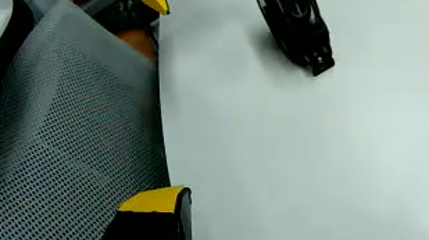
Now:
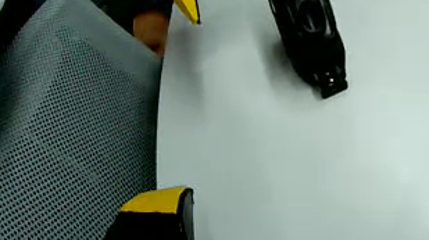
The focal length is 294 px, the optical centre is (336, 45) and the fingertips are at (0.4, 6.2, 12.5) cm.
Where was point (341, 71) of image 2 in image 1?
[327, 50]
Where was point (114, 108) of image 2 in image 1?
[118, 115]
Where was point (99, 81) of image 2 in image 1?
[102, 90]
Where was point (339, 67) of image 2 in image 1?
[325, 47]
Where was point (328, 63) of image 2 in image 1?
[315, 45]
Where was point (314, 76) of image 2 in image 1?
[304, 58]
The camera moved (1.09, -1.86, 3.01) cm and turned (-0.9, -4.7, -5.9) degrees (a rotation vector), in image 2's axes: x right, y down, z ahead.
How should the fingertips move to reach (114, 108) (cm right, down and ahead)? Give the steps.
In image 1: (118, 115)
Lens distortion: too large to triangulate
Estimated depth ≈ 23.2 cm
Right of the camera ≈ -22.6 cm
Down from the camera ≈ 6.4 cm
From the fingertips = (right, down, depth) - fingertips = (-22.6, 6.4, 23.2) - (0.4, 6.2, 12.5) = (-23.0, 0.2, 10.7) cm
Would the fingertips close on that exact spot? no
